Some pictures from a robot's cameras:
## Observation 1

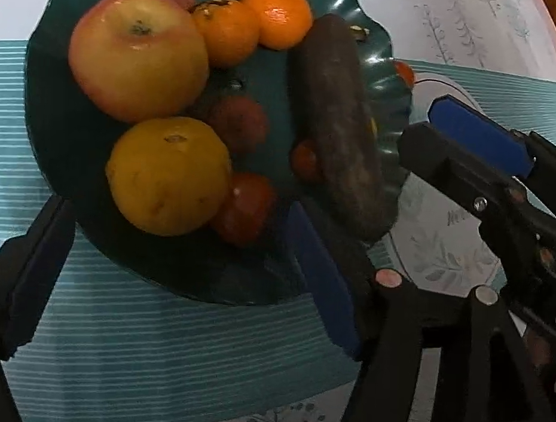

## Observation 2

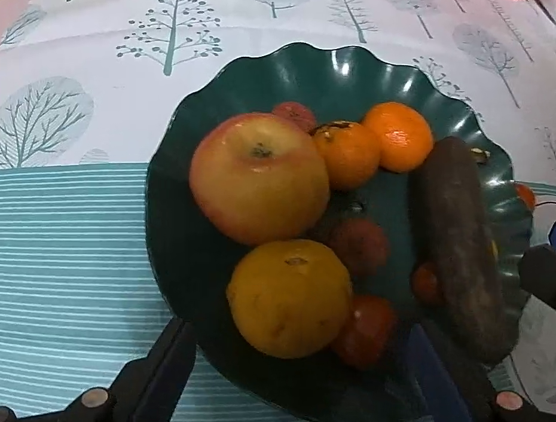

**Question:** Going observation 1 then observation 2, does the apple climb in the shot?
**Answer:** no

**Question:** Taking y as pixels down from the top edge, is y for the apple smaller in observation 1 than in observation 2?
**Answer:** yes

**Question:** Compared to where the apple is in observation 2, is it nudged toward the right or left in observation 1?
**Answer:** left

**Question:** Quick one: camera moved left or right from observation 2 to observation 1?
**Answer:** right

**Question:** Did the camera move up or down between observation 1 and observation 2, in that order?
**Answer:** up

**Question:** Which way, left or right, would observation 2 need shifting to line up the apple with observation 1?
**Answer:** left

